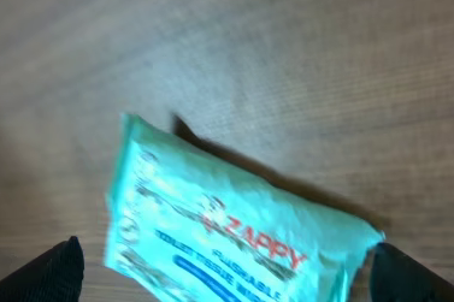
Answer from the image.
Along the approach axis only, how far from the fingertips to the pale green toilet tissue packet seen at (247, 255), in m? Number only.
0.039
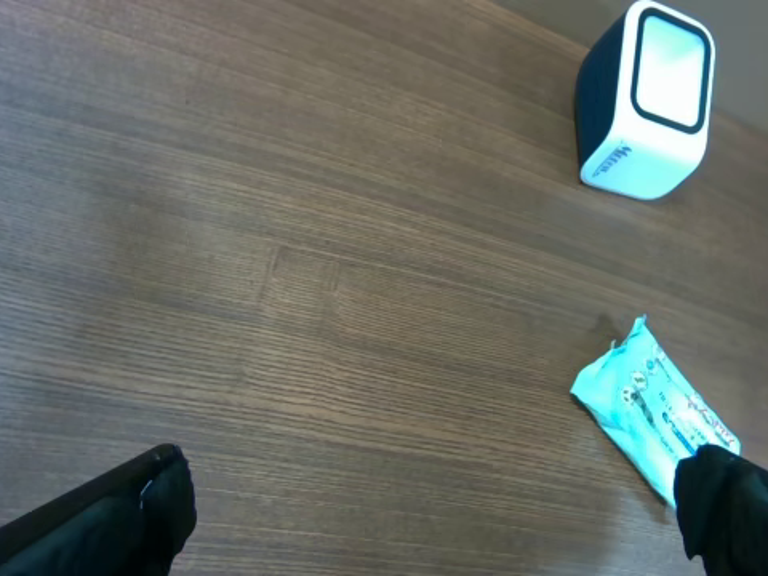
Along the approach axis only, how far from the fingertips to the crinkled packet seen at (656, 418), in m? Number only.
0.198
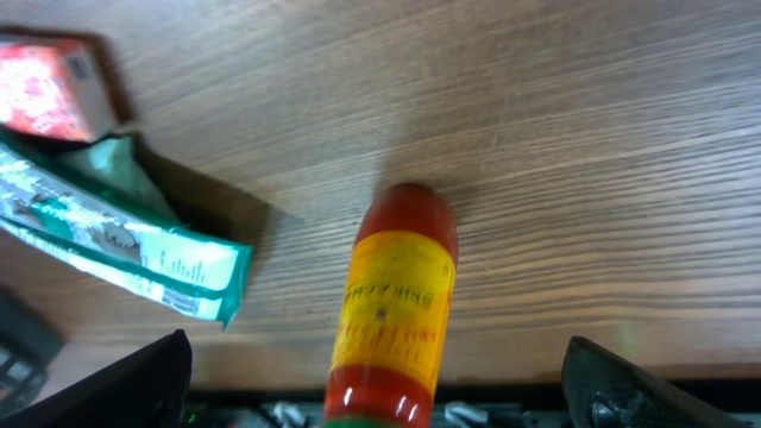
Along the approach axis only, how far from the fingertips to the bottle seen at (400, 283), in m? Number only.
0.076
